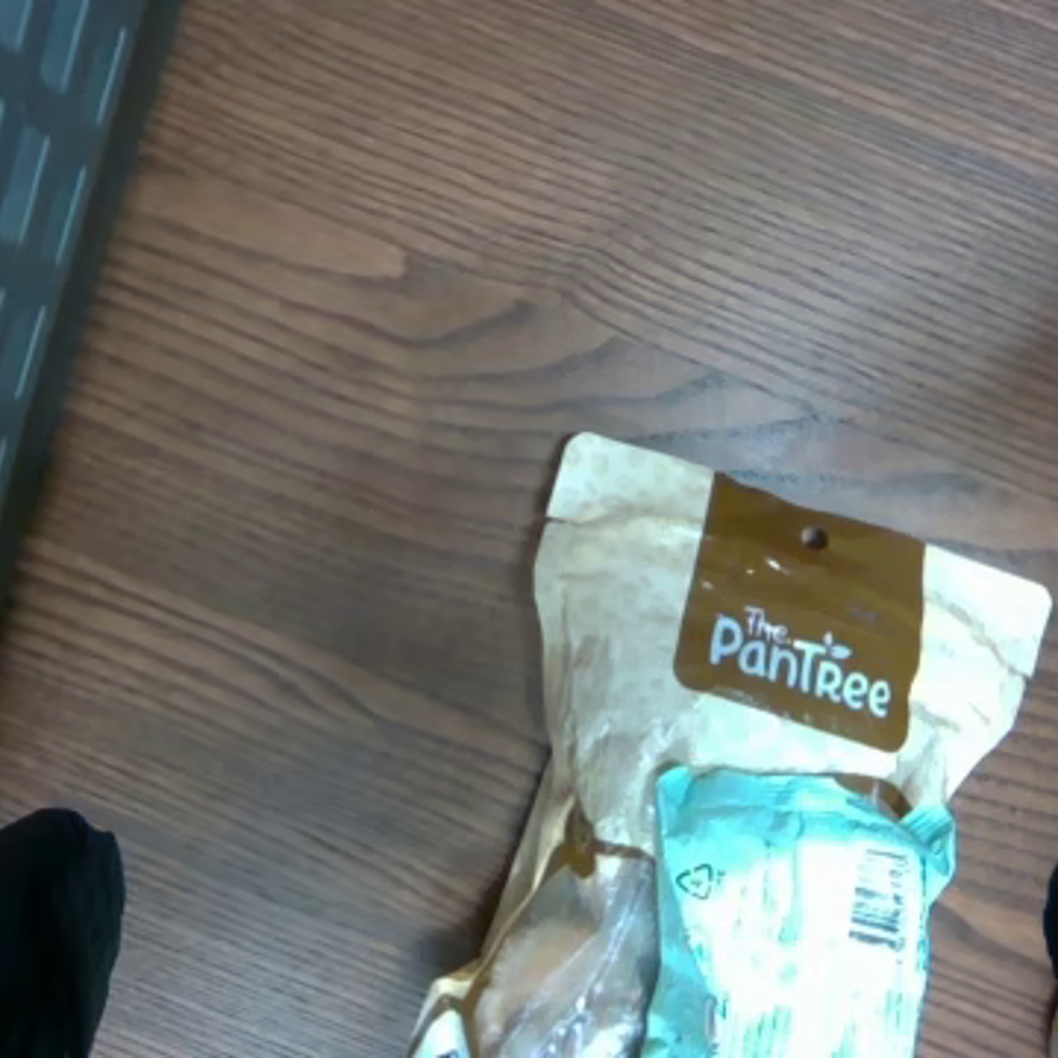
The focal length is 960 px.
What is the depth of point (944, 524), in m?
0.29
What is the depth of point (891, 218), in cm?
28.5
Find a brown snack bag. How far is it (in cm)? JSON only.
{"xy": [774, 642], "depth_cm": 25.8}
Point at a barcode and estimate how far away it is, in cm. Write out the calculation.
Position in the image: (886, 865)
Edge pixels: (876, 946), (883, 849)
Apparent span = sqrt((883 - 876)^2 + (946 - 849)^2) = 97 px
Real span: about 2.3 cm
Depth = focal length * real span / apparent span = 960 * 2.3 / 97 = 22.8 cm
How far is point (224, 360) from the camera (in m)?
0.29
